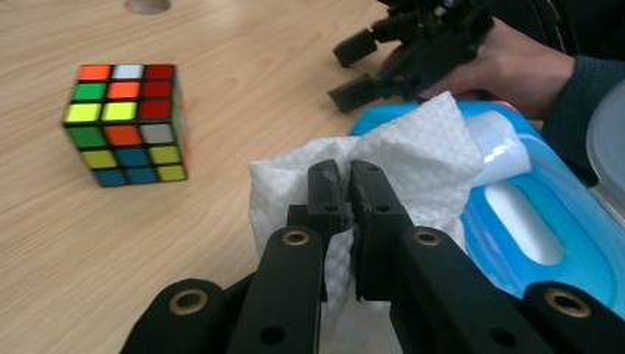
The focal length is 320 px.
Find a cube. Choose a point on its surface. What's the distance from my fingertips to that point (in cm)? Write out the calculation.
Where the fingertips would meet: pixel (341, 195), depth ≈ 11.2 cm
Cube: pixel (124, 121), depth ≈ 17.5 cm
Ahead = object depth - fingertip depth = 17.5 - 11.2 = 6.3 cm
Right of the fingertips ≈ -11.4 cm
Down from the fingertips ≈ -3.7 cm
Distance = √(ahead² + right² + down²) = √(6.3² + (-11.4)² + (-3.7)²) = 13.5 cm
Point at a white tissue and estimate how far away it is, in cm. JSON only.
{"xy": [422, 146], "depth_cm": 10.6}
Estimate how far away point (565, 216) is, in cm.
16.6
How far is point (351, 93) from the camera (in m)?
0.266
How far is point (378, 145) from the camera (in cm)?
11.1
